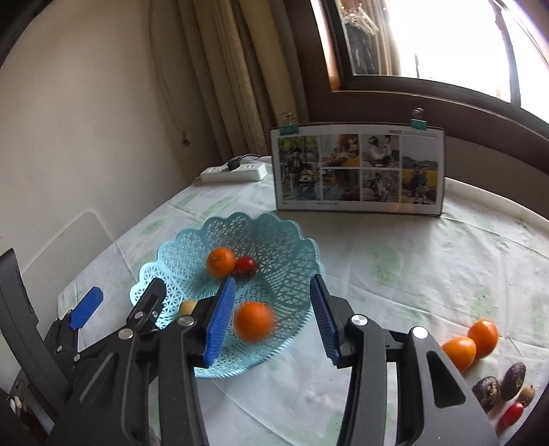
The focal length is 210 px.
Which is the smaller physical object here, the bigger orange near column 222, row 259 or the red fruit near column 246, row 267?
the red fruit

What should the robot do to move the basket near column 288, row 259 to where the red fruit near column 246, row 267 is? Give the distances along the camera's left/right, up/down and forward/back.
left: 5.0 centimeters, then down: 1.1 centimeters, then forward: 0.9 centimeters

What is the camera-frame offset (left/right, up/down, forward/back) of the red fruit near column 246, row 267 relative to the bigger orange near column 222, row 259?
right: 3.0 centimeters, then down: 0.9 centimeters, then forward: 0.1 centimeters

